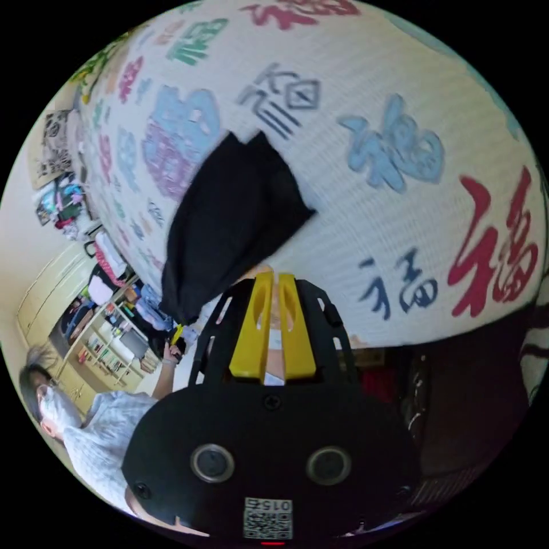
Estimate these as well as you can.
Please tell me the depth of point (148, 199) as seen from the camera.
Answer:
248 mm.
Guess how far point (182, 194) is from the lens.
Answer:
200 mm.
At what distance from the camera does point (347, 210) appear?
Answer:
127 mm.
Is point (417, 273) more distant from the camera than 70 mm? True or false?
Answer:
True.
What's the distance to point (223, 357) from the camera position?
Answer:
64 mm.
